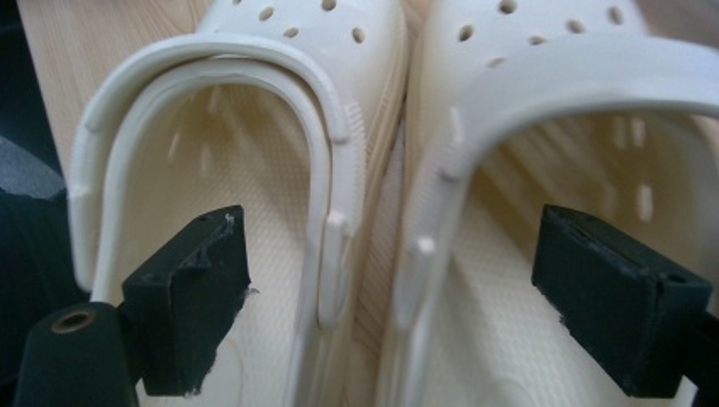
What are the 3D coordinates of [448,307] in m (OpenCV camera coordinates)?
(0.041, 0.048, 0.170)

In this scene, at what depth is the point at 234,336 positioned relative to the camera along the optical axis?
0.174 metres

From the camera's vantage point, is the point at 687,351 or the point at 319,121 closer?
the point at 687,351

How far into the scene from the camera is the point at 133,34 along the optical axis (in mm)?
249

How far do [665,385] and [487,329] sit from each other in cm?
10.5

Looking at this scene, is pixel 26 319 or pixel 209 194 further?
pixel 26 319

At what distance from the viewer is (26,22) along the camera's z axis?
0.263 metres

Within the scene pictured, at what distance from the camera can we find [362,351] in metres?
0.167

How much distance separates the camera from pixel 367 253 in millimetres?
182

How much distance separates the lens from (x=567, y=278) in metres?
0.082

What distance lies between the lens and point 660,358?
0.062 metres

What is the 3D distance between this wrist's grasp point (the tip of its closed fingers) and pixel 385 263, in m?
0.071

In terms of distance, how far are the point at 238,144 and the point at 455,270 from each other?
130 millimetres

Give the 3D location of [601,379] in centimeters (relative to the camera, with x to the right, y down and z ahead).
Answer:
(9.9, 7.2, 15.0)

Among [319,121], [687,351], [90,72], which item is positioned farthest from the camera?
[90,72]

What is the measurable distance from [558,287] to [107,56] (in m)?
0.292

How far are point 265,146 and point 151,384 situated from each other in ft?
0.499

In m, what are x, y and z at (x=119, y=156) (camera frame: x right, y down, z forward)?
(-0.075, -0.015, 0.115)

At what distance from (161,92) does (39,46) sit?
0.231 meters

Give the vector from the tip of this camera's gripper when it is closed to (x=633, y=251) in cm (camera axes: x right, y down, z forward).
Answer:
(4.4, 0.3, -4.3)

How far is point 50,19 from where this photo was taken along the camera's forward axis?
26.1 cm

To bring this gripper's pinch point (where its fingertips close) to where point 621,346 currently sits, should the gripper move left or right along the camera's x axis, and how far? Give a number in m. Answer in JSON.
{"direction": "right", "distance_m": 0.039}

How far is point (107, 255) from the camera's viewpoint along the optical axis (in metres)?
0.132

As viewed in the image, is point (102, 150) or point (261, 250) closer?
point (102, 150)

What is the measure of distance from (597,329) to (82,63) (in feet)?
1.025

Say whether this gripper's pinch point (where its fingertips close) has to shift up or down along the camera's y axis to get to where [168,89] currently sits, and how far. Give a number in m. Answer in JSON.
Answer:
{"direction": "up", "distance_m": 0.040}

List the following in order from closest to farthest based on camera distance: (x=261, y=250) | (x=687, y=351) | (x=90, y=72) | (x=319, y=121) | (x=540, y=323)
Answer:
(x=687, y=351) → (x=319, y=121) → (x=540, y=323) → (x=261, y=250) → (x=90, y=72)
